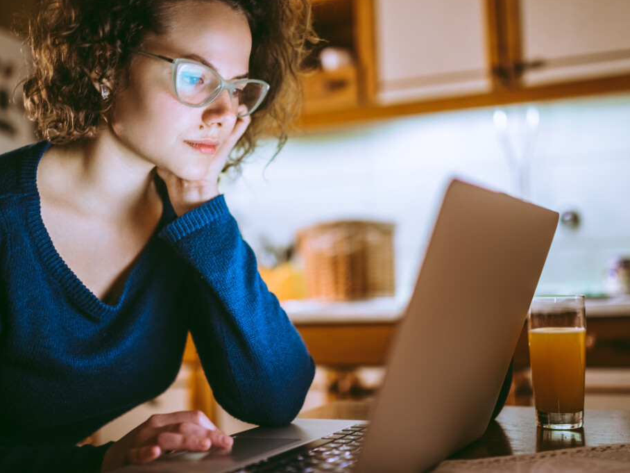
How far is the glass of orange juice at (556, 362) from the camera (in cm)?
72.4
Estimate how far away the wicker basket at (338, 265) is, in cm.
234.8
